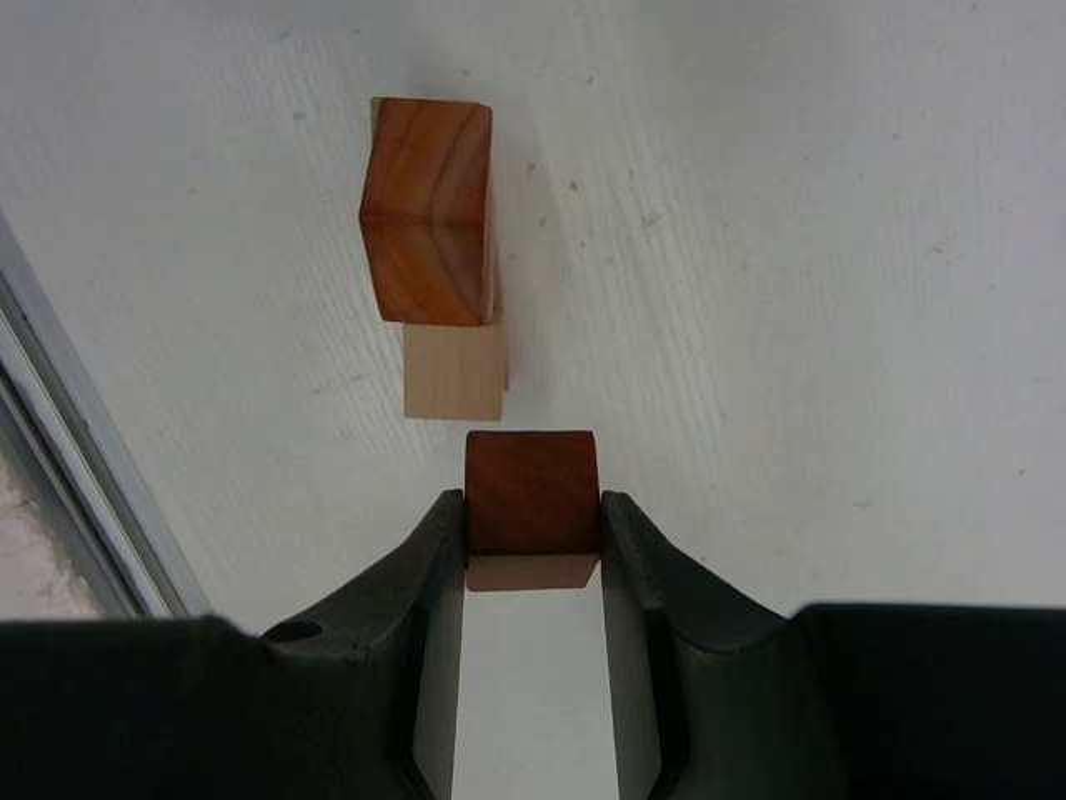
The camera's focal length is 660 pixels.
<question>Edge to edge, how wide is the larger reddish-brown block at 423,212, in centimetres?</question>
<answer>3.0 centimetres</answer>
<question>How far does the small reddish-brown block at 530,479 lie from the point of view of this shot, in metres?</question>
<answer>0.149 metres</answer>
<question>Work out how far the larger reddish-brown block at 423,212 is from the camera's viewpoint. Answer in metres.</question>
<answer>0.152 metres</answer>
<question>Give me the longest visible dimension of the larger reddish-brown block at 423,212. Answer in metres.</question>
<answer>0.058 metres</answer>
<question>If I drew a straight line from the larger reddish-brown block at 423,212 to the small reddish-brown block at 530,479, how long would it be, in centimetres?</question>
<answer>6.6 centimetres</answer>
